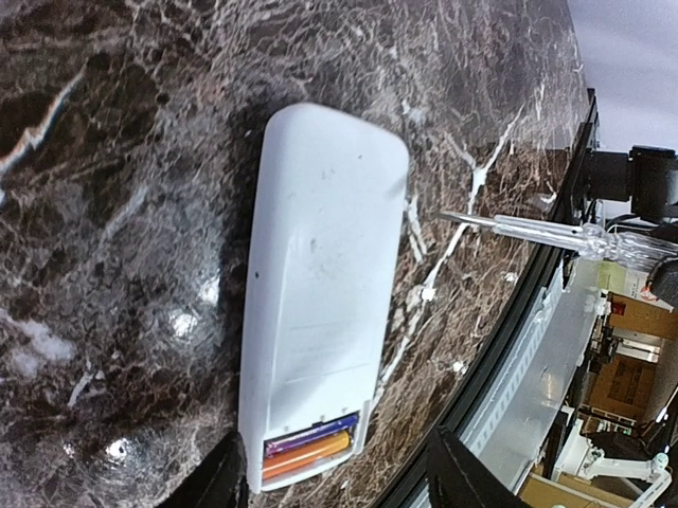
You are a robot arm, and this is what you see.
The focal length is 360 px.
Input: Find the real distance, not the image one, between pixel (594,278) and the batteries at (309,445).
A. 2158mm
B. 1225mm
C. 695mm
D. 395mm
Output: C
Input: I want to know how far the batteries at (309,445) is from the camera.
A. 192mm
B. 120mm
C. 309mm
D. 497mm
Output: B
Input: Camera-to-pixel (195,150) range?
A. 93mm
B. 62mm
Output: A
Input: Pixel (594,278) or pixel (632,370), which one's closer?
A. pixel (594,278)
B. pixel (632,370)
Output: A
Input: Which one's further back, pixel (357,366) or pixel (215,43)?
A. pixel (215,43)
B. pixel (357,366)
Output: B
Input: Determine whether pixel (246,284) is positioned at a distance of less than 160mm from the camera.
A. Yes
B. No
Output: A
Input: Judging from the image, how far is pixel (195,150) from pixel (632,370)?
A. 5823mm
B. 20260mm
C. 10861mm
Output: A
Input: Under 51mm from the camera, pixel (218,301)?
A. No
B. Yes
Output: A
